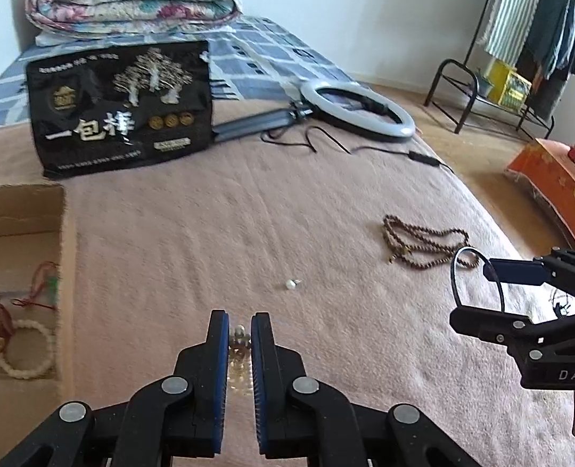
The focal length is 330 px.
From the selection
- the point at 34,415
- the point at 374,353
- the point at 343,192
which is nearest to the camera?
the point at 34,415

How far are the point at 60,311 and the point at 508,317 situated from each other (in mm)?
281

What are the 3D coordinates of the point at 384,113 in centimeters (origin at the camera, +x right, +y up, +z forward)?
(22.2, 26.3, 67.8)

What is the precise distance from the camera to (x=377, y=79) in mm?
1886

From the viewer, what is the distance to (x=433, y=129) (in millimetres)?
1631

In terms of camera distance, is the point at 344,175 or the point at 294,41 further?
the point at 294,41

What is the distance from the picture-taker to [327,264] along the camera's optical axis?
0.343 metres

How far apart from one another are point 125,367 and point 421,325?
0.936ft

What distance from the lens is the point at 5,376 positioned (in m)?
0.167

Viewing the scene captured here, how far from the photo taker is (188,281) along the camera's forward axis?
0.288m

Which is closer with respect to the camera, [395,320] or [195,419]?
[195,419]

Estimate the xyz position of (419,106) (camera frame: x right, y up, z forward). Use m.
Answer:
(0.845, 0.778, 1.831)

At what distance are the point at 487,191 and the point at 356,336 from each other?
1.374 metres

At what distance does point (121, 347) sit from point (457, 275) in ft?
1.271

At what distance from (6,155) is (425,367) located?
59.4 cm

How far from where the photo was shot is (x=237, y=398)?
0.745ft

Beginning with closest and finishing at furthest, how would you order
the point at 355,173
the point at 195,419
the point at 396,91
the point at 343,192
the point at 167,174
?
the point at 195,419, the point at 167,174, the point at 343,192, the point at 355,173, the point at 396,91

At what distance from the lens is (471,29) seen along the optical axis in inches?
68.61

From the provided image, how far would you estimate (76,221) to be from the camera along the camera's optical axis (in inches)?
11.73

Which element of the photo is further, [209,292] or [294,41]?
[294,41]

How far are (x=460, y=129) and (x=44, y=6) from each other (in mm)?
2046

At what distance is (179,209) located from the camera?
13.64 inches

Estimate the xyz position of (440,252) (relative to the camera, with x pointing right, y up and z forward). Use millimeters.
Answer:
(203, -24, 400)
